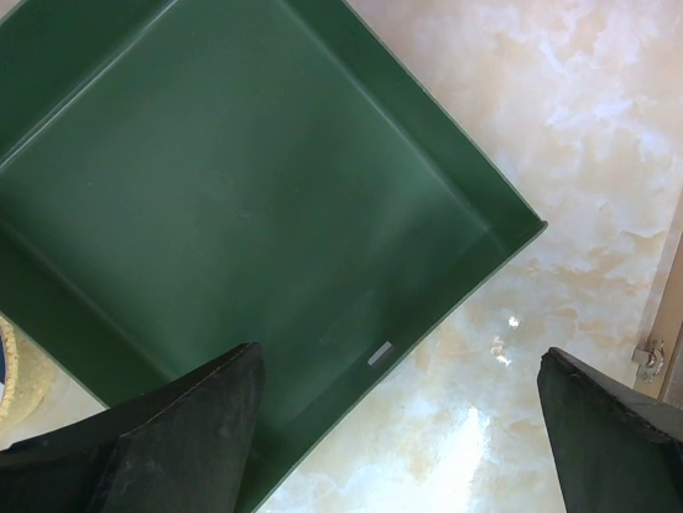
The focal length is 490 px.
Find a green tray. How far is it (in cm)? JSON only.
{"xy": [224, 174], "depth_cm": 24.4}
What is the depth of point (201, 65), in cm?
23.7
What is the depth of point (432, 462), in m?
0.275
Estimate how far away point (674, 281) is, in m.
0.277
